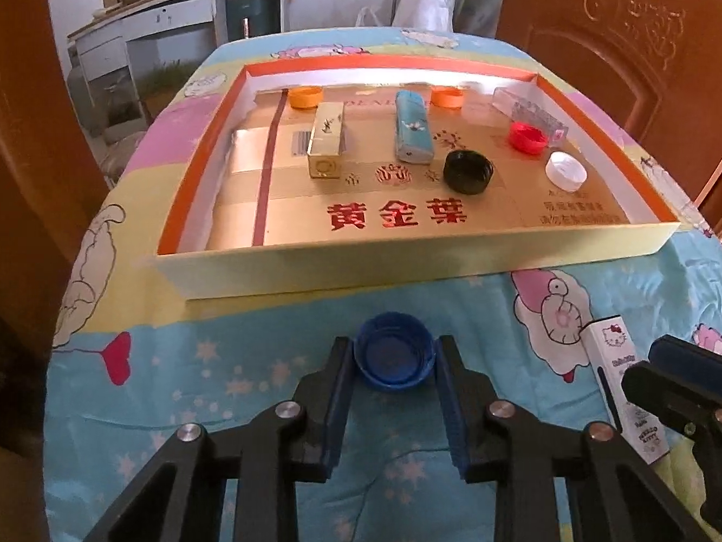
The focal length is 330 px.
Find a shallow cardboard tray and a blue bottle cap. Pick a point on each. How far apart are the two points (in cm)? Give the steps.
Shallow cardboard tray: pixel (399, 260), depth ≈ 13.7 cm
Blue bottle cap: pixel (394, 357), depth ≈ 12.3 cm
Offset across the image ≈ 3.7 cm
Depth offset = 13.7 − 12.3 = 1.4 cm
Total distance = √(offset across the image² + depth offset²) = √(3.7² + 1.4²) = 4.0 cm
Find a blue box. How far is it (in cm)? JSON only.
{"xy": [412, 133], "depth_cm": 20.5}
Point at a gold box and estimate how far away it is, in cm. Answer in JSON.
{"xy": [325, 141], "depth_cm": 18.2}
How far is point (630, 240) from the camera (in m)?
0.163
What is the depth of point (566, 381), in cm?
12.8
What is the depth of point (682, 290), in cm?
16.5
